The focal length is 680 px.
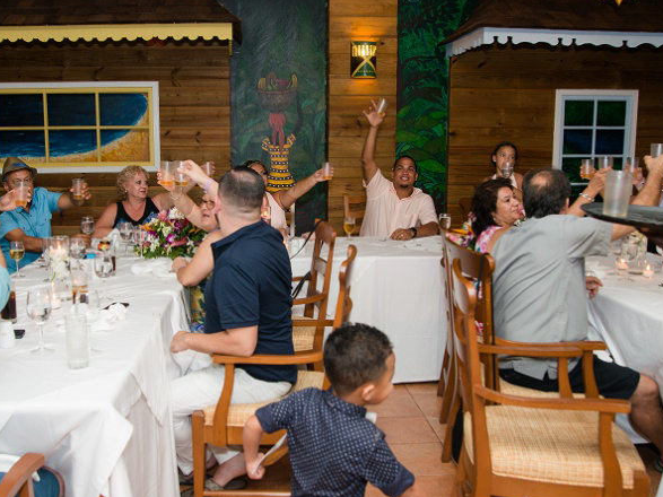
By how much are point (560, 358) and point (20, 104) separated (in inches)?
236

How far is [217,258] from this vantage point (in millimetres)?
2628

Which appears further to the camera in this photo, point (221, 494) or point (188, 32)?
point (188, 32)

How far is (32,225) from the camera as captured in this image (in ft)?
15.5

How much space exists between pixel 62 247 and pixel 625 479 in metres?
2.60

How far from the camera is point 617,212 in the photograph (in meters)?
2.20

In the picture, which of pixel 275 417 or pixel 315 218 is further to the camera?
pixel 315 218

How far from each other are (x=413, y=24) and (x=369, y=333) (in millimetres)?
6130

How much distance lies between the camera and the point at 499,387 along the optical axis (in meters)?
2.99

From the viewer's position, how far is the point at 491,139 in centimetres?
741

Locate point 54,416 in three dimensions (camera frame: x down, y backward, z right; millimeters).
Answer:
(483, -1893, -797)

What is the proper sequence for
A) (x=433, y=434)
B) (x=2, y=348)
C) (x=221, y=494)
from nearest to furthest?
(x=2, y=348) < (x=221, y=494) < (x=433, y=434)

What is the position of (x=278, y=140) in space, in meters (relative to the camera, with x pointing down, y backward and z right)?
(-1.14, -7.14, -0.57)

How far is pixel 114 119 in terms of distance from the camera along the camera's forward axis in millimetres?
6849

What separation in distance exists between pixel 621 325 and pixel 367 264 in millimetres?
1704

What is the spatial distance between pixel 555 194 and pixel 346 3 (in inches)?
171

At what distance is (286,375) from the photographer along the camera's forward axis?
2854 millimetres

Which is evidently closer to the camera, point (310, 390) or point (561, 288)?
point (310, 390)

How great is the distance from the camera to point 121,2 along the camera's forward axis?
19.7 ft

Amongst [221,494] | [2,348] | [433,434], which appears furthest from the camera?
[433,434]

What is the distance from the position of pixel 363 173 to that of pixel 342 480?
5459 mm

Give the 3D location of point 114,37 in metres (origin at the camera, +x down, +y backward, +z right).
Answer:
(-1.79, -5.66, -1.85)

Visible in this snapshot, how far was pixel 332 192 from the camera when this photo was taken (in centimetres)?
703
